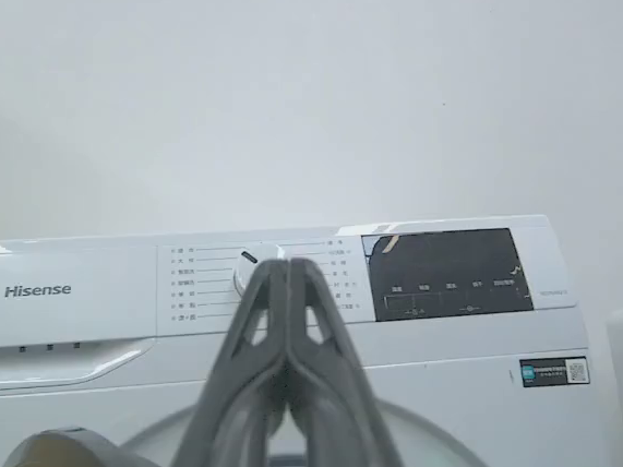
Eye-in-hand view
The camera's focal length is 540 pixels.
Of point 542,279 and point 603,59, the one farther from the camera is point 603,59.
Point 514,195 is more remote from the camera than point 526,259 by 51.5 centimetres.
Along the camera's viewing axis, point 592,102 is 109.2 centimetres out.
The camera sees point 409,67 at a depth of 106.9 centimetres.
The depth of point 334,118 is 103.3 centimetres.
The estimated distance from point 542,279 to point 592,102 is 74.4 centimetres.
